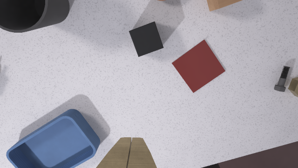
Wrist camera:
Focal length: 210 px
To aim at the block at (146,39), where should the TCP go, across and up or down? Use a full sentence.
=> The alignment correction needed for the block at (146,39) in the gripper frame is 1 cm right and 5 cm up.
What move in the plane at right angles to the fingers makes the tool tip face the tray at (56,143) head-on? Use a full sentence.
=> Aligning the claw with the tray at (56,143) in the end effector's frame takes 16 cm left and 14 cm down.
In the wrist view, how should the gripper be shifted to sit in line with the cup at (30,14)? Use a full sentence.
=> In its own frame, the gripper should go toward the cup at (30,14) by 17 cm left and 9 cm up.
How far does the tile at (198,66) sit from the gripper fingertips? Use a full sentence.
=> The Euclidean distance from the gripper fingertips to the tile at (198,66) is 24 cm.
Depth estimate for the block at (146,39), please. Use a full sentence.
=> The block at (146,39) has a depth from the camera of 30 cm.
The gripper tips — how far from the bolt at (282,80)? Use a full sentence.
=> The straight-line distance between the gripper tips and the bolt at (282,80) is 31 cm.
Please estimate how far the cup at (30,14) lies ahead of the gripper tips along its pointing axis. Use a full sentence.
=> Ignoring sideways offset, the cup at (30,14) is ahead of the fingertips along the gripper's axis by 20 cm.
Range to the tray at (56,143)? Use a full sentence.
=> The distance between the lens and the tray at (56,143) is 39 cm.
